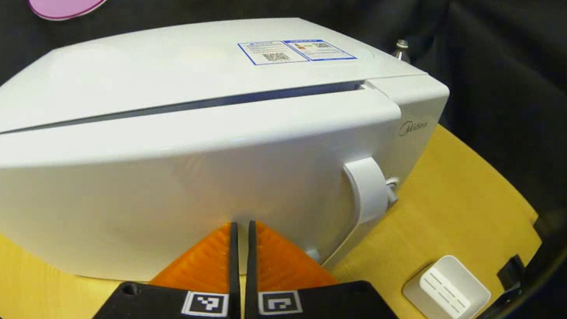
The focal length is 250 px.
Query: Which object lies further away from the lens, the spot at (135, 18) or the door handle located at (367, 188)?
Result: the spot at (135, 18)
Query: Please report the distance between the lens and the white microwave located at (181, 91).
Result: about 11.4 centimeters
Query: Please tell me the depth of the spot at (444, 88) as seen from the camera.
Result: about 15.2 centimeters
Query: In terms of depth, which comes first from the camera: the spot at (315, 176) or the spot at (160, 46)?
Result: the spot at (315, 176)
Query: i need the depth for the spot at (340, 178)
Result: about 14.0 centimeters
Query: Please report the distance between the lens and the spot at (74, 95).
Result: about 10.5 centimeters
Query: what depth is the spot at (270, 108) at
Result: about 11.1 centimeters
